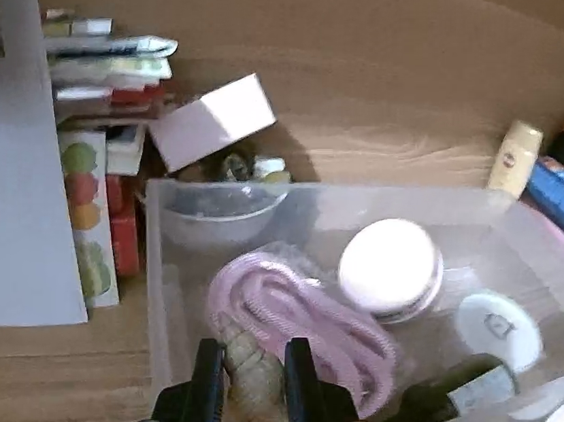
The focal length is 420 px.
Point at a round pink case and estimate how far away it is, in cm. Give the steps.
Location: (388, 273)
Edge pixels: (356, 305), (428, 234)
Span in the image = sqrt((428 - 356)**2 + (305 - 234)**2) = 101 px
Actual span ~ 5.8 cm
Depth = focal length * actual span / span in the image = 420 * 5.8 / 101 = 24.1 cm
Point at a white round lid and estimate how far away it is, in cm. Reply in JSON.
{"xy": [497, 327], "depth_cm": 21.7}
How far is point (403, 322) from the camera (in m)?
0.25
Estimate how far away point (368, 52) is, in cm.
30.7
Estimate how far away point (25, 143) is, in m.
0.16
